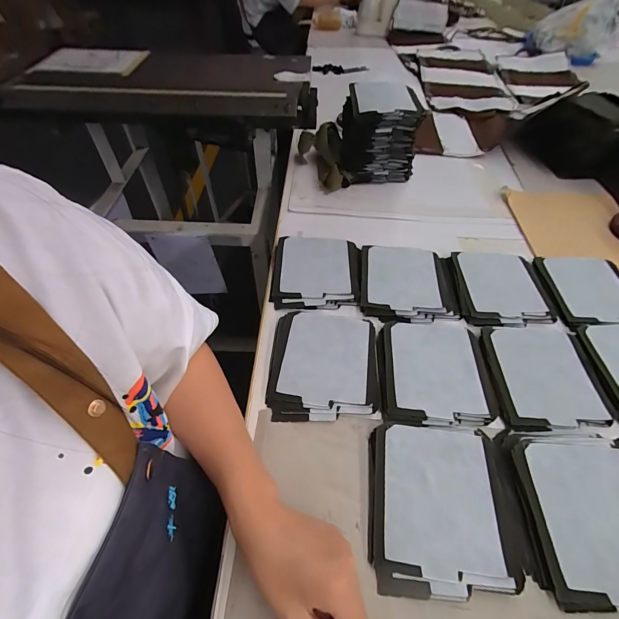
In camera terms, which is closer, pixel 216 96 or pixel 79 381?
pixel 79 381

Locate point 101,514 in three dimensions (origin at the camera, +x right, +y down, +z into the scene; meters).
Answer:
(-0.129, 0.127, 0.210)

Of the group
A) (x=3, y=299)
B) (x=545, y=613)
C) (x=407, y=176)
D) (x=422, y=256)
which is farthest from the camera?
(x=407, y=176)

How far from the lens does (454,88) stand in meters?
1.04

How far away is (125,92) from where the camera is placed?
0.65 m

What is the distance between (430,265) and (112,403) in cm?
48.6

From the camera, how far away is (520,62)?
119.1cm

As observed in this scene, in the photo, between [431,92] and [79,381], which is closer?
[79,381]

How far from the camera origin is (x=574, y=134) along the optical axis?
75.7cm

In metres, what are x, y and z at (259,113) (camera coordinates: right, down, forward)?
(-0.095, -0.370, 0.637)

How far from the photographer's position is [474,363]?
1.452 ft

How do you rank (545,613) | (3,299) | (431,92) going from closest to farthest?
1. (3,299)
2. (545,613)
3. (431,92)

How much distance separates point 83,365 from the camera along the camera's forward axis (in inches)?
7.77

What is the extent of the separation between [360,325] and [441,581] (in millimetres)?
287

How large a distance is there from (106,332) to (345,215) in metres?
0.51

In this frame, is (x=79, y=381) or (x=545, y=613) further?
(x=545, y=613)

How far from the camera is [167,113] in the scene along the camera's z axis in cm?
66.1

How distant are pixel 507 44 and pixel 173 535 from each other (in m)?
1.71

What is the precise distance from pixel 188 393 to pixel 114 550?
156 mm

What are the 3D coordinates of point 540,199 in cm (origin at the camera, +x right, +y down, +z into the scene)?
(48.2, -23.0, 70.5)

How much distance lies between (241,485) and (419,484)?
18.1cm

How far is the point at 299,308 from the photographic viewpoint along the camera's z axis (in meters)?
0.50

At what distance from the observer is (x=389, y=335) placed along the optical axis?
1.538 feet
